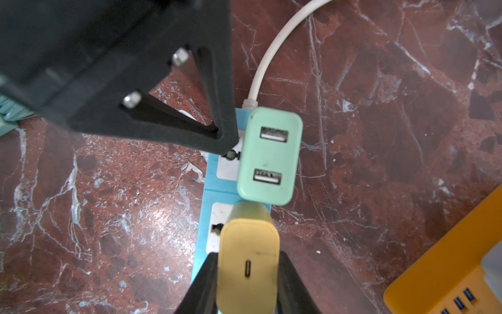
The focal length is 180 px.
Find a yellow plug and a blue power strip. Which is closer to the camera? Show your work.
Yellow plug: pixel (248, 256), depth ≈ 8.0 cm
Blue power strip: pixel (220, 194), depth ≈ 12.4 cm
Compare the depths: 8.0 < 12.4
Closer: yellow plug
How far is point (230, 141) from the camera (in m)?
0.109
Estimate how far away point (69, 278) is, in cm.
14.7
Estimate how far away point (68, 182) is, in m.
0.148
